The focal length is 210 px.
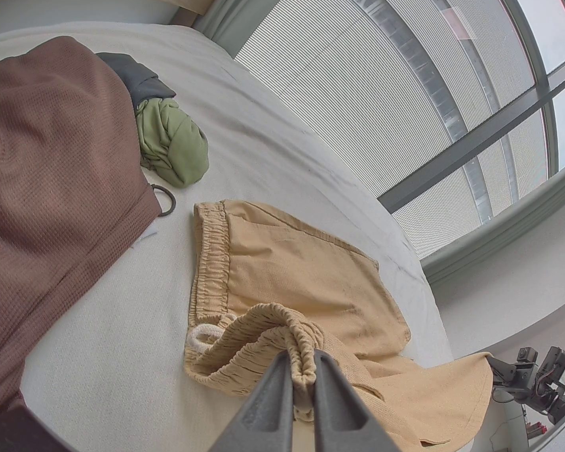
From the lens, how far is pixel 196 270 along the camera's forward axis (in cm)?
19.1

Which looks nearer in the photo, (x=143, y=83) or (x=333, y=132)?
(x=143, y=83)

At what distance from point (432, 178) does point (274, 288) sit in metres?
1.463

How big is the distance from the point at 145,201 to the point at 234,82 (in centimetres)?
59.6

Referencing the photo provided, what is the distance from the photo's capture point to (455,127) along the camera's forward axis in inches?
41.29

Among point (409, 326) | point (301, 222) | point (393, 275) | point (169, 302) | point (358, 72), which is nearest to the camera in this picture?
point (169, 302)

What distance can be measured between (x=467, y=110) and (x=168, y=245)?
5.681 feet

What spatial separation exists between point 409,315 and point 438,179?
1.108m

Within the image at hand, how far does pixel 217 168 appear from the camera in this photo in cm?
30.8

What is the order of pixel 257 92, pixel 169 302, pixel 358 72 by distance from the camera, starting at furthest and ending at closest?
pixel 358 72 → pixel 257 92 → pixel 169 302

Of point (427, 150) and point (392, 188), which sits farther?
point (392, 188)

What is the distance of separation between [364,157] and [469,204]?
98.0 cm

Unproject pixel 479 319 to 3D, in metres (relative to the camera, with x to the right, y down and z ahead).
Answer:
(1.736, 0.795, 1.212)

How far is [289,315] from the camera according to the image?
89 mm

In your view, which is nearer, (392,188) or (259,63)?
(259,63)

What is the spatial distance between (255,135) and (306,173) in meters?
0.168

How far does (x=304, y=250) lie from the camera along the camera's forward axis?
1.023 feet

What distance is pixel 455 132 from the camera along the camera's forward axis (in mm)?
1067

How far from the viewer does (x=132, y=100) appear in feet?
0.628

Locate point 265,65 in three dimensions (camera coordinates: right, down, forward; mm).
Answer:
(-103, -860, 956)

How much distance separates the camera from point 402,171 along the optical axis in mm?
1305

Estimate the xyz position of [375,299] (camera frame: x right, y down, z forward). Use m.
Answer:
(0.194, 0.152, 0.386)

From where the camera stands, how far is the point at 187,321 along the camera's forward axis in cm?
16.1
